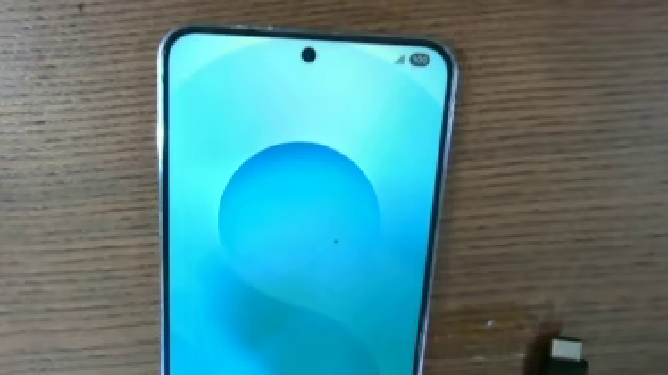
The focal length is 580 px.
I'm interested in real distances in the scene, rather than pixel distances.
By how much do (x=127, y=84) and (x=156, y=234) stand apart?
0.04m

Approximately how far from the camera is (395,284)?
0.15m

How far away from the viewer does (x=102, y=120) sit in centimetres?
14.9

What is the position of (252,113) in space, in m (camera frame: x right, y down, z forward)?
(-0.020, -0.018, 0.143)

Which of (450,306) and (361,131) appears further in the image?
(450,306)

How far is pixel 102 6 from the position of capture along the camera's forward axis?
0.14m

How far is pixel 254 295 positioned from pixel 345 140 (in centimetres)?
4.7

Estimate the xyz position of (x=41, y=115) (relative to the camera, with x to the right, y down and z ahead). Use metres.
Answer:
(-0.075, -0.019, 0.148)

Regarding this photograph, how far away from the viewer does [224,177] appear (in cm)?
14.5

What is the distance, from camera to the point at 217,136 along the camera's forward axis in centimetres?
14.4

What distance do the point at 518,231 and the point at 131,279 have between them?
108mm

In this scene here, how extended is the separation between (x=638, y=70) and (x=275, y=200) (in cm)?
10.0

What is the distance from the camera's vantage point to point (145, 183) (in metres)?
0.15

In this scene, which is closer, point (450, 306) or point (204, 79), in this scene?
point (204, 79)

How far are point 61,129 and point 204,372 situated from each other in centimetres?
7.5

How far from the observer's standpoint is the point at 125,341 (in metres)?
0.16

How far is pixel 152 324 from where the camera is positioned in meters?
0.16

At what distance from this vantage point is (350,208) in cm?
14.8

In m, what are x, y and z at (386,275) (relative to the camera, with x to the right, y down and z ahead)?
(0.014, 0.023, 0.152)

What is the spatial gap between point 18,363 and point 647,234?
182mm
